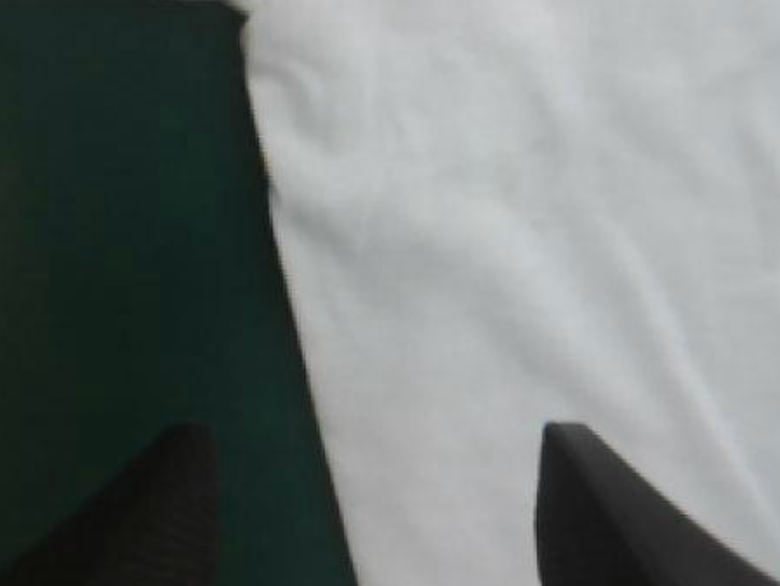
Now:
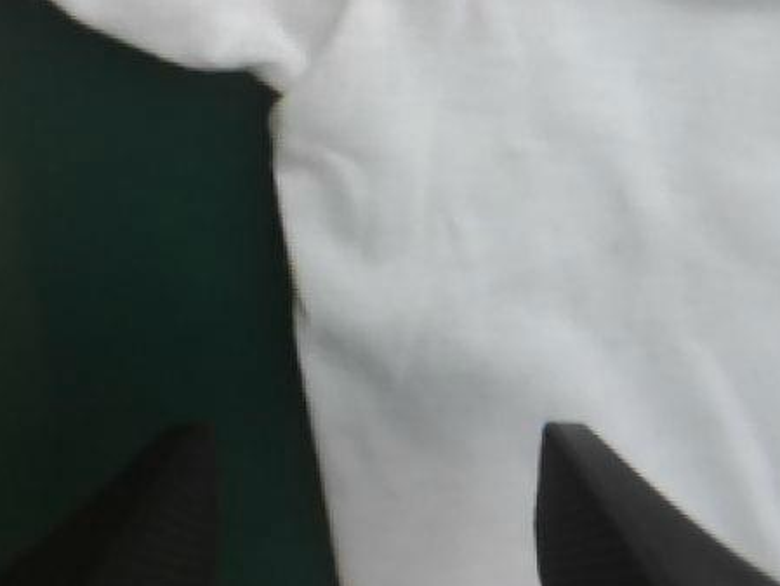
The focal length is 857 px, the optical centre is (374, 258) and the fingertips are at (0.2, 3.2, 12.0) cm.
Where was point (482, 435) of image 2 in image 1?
[432, 298]
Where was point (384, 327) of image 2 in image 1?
[345, 208]
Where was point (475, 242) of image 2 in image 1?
[418, 138]
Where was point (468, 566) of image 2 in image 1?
[427, 411]
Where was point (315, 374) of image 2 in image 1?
[288, 247]
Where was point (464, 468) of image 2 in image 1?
[419, 327]
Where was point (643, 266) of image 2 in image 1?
[562, 159]
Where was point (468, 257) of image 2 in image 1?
[413, 150]
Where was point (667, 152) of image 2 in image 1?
[577, 63]
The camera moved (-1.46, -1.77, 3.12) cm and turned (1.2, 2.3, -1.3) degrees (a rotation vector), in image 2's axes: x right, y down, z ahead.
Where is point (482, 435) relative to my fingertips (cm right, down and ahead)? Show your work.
Same point in image 1: (432, 298)
Lens distortion: small
Without the rotation = (432, 298) rotated by (-1.2, -2.3, 1.3) degrees = (396, 317)
Shift in y = 317 - 435 = -118 px
Pixels from centre = 317 - 258 = 59 px
Depth = (focal length × move down - pixels from centre × move ahead) / shift = (857 × (-1.77) - 59 × 3.12) / (-118) = (-1516.89 - 184.08) / (-118) = -1700.97 / (-118) = 14.4 cm
Right of the camera = (x - centre x) × depth / focal length = (482 - 374) × 14.4 / 857 = 1.8 cm
Down from the camera = (y - centre y) × depth / focal length = (435 - 258) × 14.4 / 857 = 3.0 cm
From the fingertips = (right, down, depth) - fingertips = (1.8, 3.0, 14.4) - (0.2, 3.2, 12.0) = (1.6, -0.2, 2.4) cm
Is that point where the fingertips would close? no
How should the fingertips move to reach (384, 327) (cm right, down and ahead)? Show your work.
Same point in image 1: (345, 208)
Lens distortion: small
Without the rotation = (345, 208) rotated by (-1.2, -2.3, 1.3) degrees = (311, 225)
Shift in y = 225 - 327 = -102 px
Pixels from centre = 225 - 258 = -33 px
Depth = (focal length × move down - pixels from centre × move ahead) / shift = (857 × (-1.77) - (-33) × 3.12) / (-102) = (-1516.89 - (-102.96)) / (-102) = -1413.93 / (-102) = 13.9 cm
Right of the camera = (x - centre x) × depth / focal length = (384 - 374) × 13.9 / 857 = 0.2 cm
Down from the camera = (y - centre y) × depth / focal length = (327 - 258) × 13.9 / 857 = 1.1 cm
From the fingertips = (right, down, depth) - fingertips = (0.2, 1.1, 13.9) - (0.2, 3.2, 12.0) = (0.0, -2.1, 1.9) cm
Is that point where the fingertips would close? no
